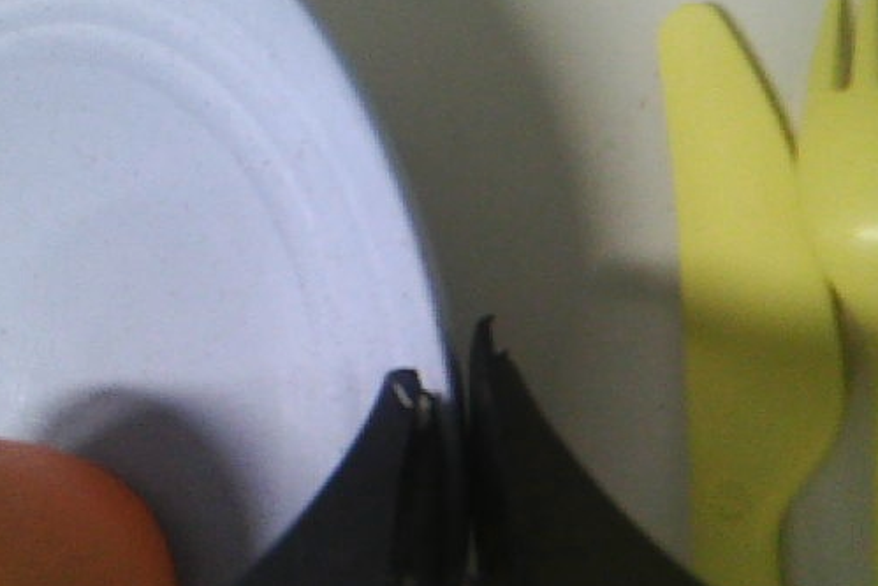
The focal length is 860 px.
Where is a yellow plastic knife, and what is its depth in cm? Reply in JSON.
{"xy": [750, 322], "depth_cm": 12.6}
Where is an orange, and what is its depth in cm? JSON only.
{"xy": [2, 541], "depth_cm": 13.4}
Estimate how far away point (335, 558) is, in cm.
7.2
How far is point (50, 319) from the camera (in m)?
0.183
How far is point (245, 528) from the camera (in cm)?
15.2
